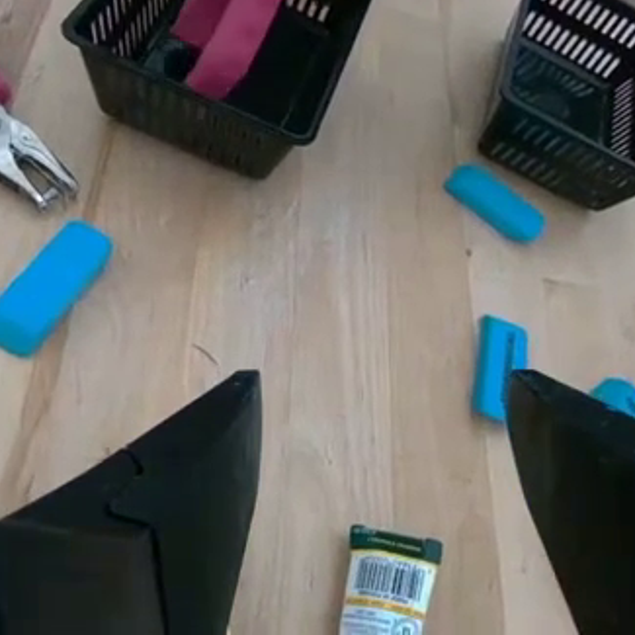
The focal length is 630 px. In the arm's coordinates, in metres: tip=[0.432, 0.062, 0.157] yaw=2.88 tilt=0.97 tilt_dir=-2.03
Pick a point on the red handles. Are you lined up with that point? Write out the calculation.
Red handles: at (227, 20)
Spot straight below the gripper: (234, 553)
Error right in the picture ≈ -0.033 m
Error up in the picture ≈ 0.198 m
Picture right, in the arm's axes = (cos(yaw), sin(yaw)) = (cos(2.88), sin(2.88)) = (-0.966, 0.259)
Picture up, in the arm's axes = (-sin(yaw), cos(yaw)) = (-0.259, -0.966)
Move = error right × picture right + error up × picture up = -0.033 × (-0.966, 0.259) + 0.198 × (-0.259, -0.966) = (-0.019, -0.200) m
Goal = tip + move = (0.432, 0.062) + (-0.019, -0.200) = (0.413, -0.138) m
Distance to move = √((-0.019)² + (-0.200)²) = 0.201 m
Lined up (within 0.02 m)? 0.201 ≥ 0.02, so no
